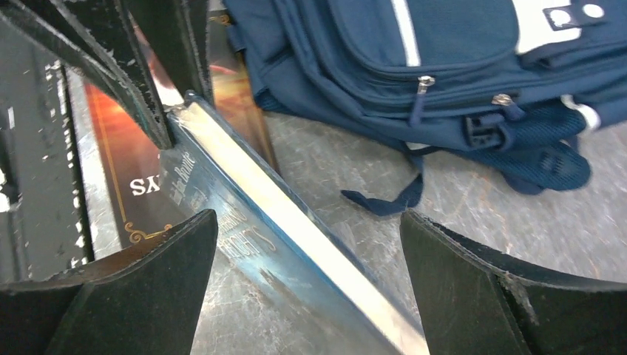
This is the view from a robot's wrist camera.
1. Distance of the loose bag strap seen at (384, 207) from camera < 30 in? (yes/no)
yes
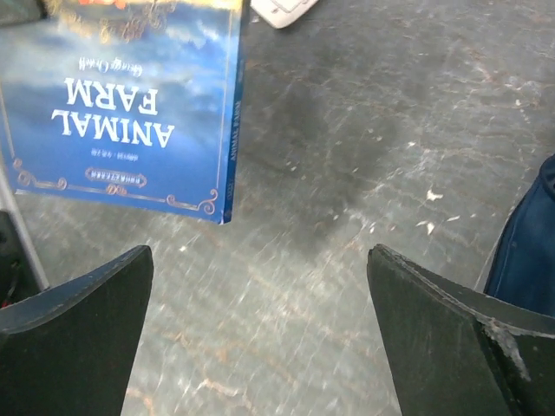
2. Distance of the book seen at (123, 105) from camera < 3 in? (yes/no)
no
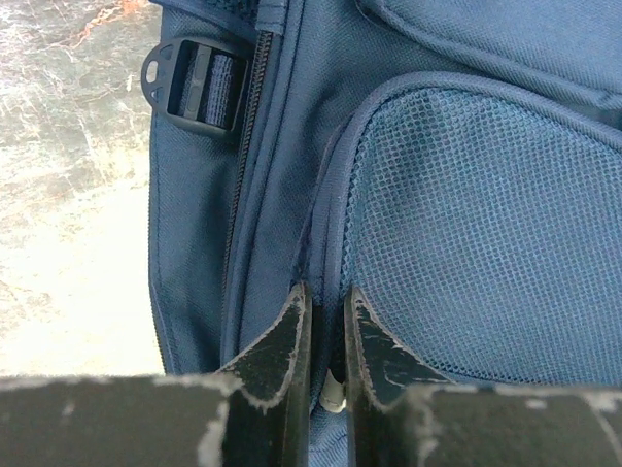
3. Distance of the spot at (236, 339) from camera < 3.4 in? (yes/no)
no
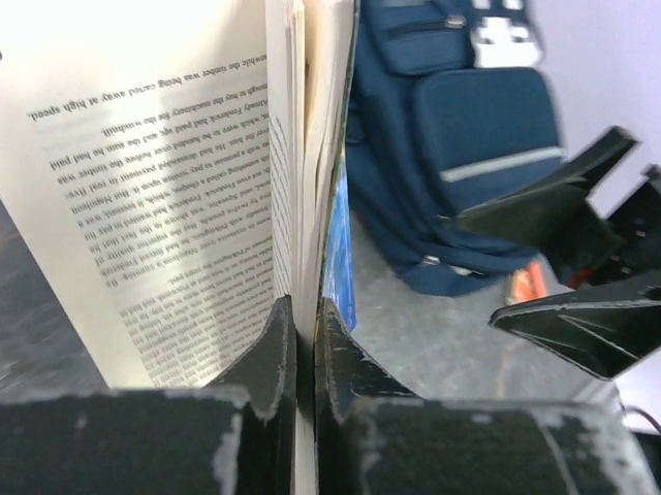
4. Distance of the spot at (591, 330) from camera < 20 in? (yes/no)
yes
